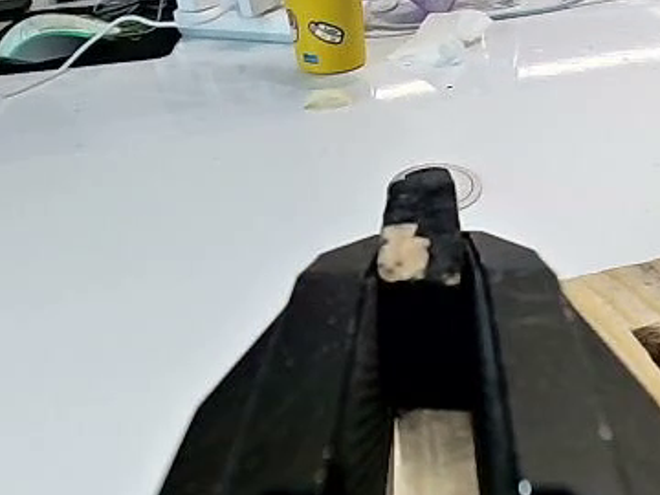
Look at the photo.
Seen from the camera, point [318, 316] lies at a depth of 7 cm.
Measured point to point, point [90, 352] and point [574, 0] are 62 cm apart.
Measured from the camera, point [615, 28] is 53 cm away.
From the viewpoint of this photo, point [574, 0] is 61 cm away.
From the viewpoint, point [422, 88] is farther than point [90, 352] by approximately 20 cm.
